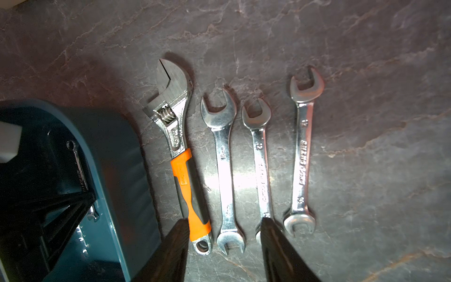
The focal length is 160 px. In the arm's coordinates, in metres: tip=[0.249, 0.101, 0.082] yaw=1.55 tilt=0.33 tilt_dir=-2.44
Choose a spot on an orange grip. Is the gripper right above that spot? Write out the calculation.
Orange grip: pixel (184, 169)
Going straight down, the gripper lands at: (239, 174)
Gap right in the image ~ -0.055 m
Gap up in the image ~ 0.006 m
Image right, in the arm's axes = (cos(yaw), sin(yaw)) = (cos(1.55), sin(1.55)) = (0.021, 1.000)
Image up, in the arm's axes = (-sin(yaw), cos(yaw)) = (-1.000, 0.021)
Move = gap right * image right + gap up * image up = -0.055 * (0.021, 1.000) + 0.006 * (-1.000, 0.021) = (-0.007, -0.055) m
Goal = tip + move = (0.249, 0.101) + (-0.007, -0.055) = (0.242, 0.046) m
Length of the move = sqrt((-0.007)**2 + (-0.055)**2) = 0.055 m
Lined up (within 0.02 m)? 0.055 >= 0.02, so no
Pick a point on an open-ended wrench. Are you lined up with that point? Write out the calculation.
Open-ended wrench: pixel (218, 120)
Going straight down, the gripper lands at: (239, 174)
Gap right in the image ~ -0.021 m
Gap up in the image ~ 0.053 m
Image right, in the arm's axes = (cos(yaw), sin(yaw)) = (cos(1.55), sin(1.55)) = (0.021, 1.000)
Image up, in the arm's axes = (-sin(yaw), cos(yaw)) = (-1.000, 0.021)
Move = gap right * image right + gap up * image up = -0.021 * (0.021, 1.000) + 0.053 * (-1.000, 0.021) = (-0.053, -0.020) m
Goal = tip + move = (0.249, 0.101) + (-0.053, -0.020) = (0.196, 0.081) m
Length of the move = sqrt((-0.053)**2 + (-0.020)**2) = 0.057 m
Lined up (within 0.02 m)? 0.057 >= 0.02, so no
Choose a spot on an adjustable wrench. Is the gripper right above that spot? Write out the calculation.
Adjustable wrench: pixel (165, 110)
Going straight down, the gripper lands at: (239, 174)
Gap right in the image ~ -0.072 m
Gap up in the image ~ 0.062 m
Image right, in the arm's axes = (cos(yaw), sin(yaw)) = (cos(1.55), sin(1.55)) = (0.021, 1.000)
Image up, in the arm's axes = (-sin(yaw), cos(yaw)) = (-1.000, 0.021)
Move = gap right * image right + gap up * image up = -0.072 * (0.021, 1.000) + 0.062 * (-1.000, 0.021) = (-0.064, -0.071) m
Goal = tip + move = (0.249, 0.101) + (-0.064, -0.071) = (0.185, 0.030) m
Length of the move = sqrt((-0.064)**2 + (-0.071)**2) = 0.096 m
Lined up (within 0.02 m)? 0.096 >= 0.02, so no
